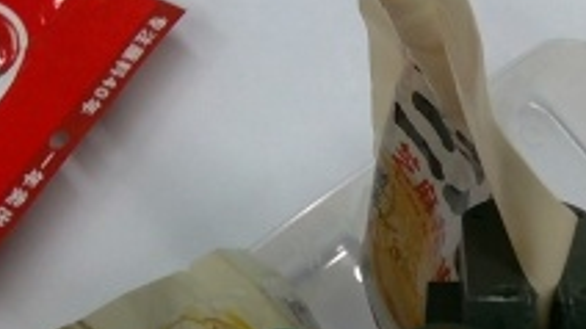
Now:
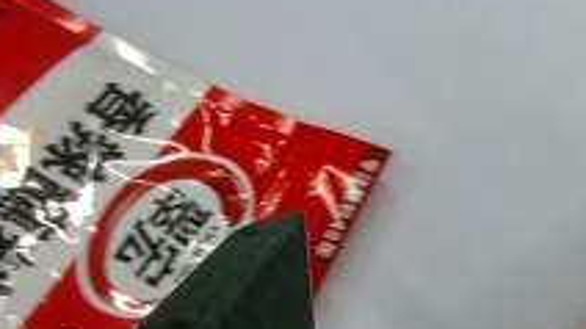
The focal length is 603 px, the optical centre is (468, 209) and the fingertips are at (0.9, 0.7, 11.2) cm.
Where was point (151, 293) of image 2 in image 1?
out of view
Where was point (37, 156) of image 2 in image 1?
out of view
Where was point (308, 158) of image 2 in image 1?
[92, 12]
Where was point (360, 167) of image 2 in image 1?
[148, 24]
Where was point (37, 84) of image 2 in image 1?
out of view
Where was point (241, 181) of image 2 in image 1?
[16, 30]
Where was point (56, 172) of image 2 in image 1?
out of view
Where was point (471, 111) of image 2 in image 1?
out of view
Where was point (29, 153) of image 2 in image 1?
out of view
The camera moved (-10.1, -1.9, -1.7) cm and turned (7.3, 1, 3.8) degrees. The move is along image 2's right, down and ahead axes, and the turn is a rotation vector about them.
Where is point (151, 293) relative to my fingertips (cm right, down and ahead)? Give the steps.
Match in image 1: out of view, so can't triangulate
Depth ≈ 25.1 cm
Right of the camera = (x − centre x) × depth ÷ focal length = (151 − 468) × 25.1 ÷ 603 = -13.2 cm
Down from the camera = (y − centre y) × depth ÷ focal length = (293 − 209) × 25.1 ÷ 603 = 3.5 cm
Offset = (right, down, depth) − fingertips = (-13.2, 3.5, 25.1) − (0.9, 0.7, 11.2) = (-14.1, 2.8, 13.9) cm
Between the fingers? no
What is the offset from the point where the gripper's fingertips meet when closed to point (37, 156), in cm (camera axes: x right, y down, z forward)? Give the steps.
Match in image 1: out of view, so can't triangulate
Depth ≈ 25.9 cm
Right of the camera ≈ -18.7 cm
Down from the camera ≈ -2.3 cm
Offset = (right, down, depth) − fingertips = (-18.7, -2.3, 25.9) − (0.9, 0.7, 11.2) = (-19.6, -3.0, 14.7) cm
Between the fingers? no
